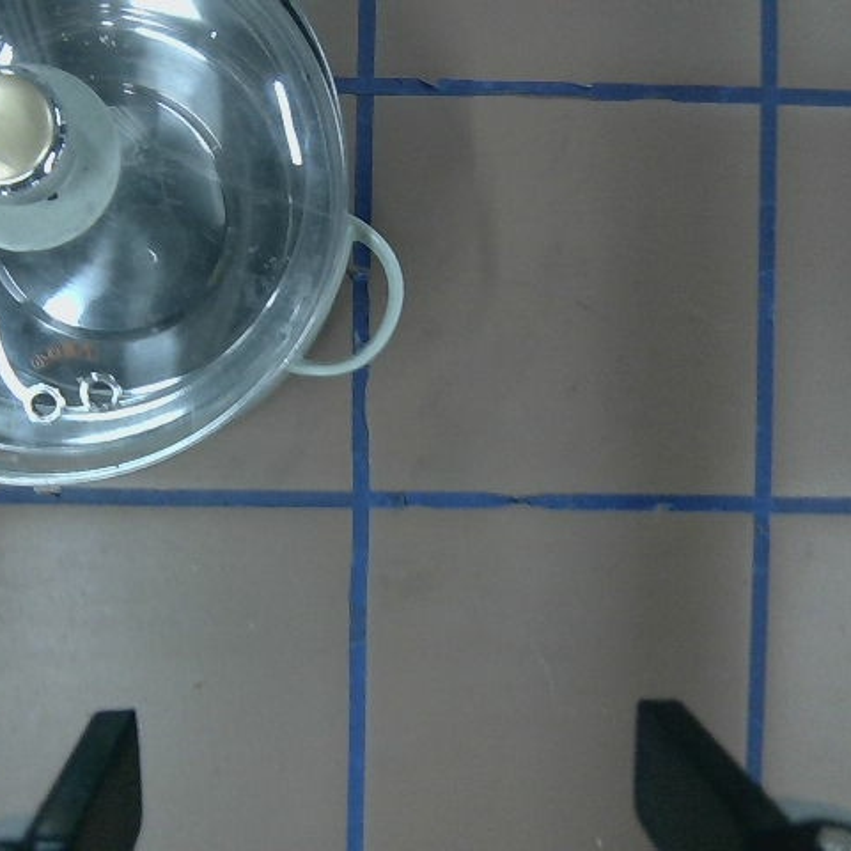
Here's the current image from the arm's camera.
<question>Relative to the lid at x=52, y=222, is the gripper on the right or the left in this photo?</question>
<answer>right</answer>
<question>In the wrist camera image, does the pot handle at x=362, y=234 need to be moved right or left to be at the lid at x=52, y=222?</question>
<answer>left</answer>
<question>Based on this camera view, which vertical direction (up or down) moves the gripper toward the lid at x=52, y=222?</question>
<answer>up</answer>
